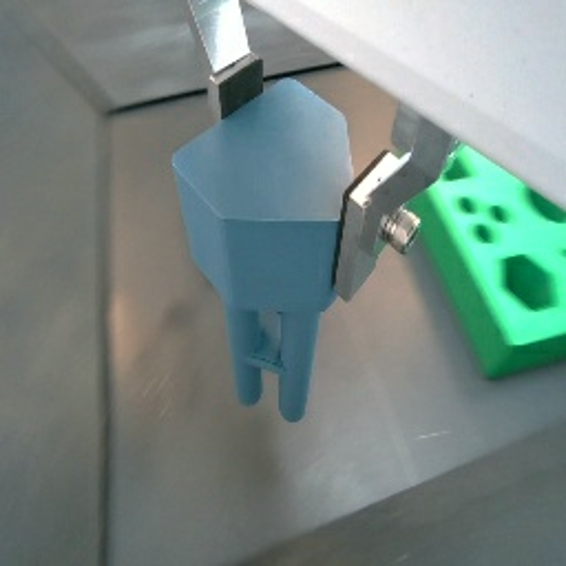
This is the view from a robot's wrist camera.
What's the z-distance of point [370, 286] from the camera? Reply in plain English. I'd estimate 38 centimetres.
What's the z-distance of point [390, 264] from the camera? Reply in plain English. I'd estimate 39 centimetres.
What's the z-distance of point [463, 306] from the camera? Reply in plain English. I'd estimate 35 centimetres.
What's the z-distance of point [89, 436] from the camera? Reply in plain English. I'd estimate 29 centimetres.
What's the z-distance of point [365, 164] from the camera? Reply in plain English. I'd estimate 47 centimetres.
